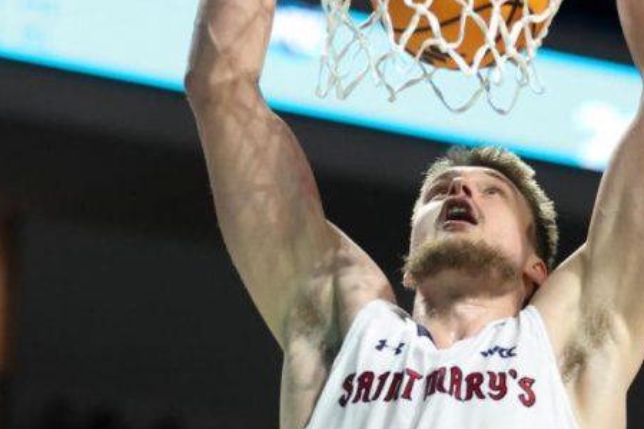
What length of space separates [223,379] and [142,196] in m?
2.83

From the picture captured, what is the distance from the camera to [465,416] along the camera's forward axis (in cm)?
470

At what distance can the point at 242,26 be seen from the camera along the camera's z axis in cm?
512

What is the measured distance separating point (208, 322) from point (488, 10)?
45.4ft

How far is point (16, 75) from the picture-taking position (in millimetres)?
14268

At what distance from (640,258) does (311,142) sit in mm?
10110

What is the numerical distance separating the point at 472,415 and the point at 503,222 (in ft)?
1.97

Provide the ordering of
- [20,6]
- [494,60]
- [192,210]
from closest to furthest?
1. [494,60]
2. [20,6]
3. [192,210]

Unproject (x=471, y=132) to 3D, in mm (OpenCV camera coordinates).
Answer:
(936, -515, 14903)

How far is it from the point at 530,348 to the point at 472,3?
0.74 m

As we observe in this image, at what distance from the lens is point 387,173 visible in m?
15.0

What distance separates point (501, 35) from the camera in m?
5.05

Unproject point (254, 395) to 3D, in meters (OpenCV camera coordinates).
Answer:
(-0.53, 1.42, 18.82)

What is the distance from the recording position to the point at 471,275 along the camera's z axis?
5.01 meters

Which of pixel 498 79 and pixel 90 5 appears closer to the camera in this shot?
pixel 498 79

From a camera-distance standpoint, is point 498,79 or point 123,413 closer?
point 498,79

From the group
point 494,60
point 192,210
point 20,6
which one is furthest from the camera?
point 192,210

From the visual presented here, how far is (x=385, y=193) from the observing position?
15271 millimetres

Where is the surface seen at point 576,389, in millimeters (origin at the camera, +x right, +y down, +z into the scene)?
(514, 355, 4831)

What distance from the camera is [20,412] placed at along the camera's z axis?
1761 cm

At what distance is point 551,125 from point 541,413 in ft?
35.4

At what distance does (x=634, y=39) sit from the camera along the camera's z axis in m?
5.00

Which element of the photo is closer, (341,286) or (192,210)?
(341,286)
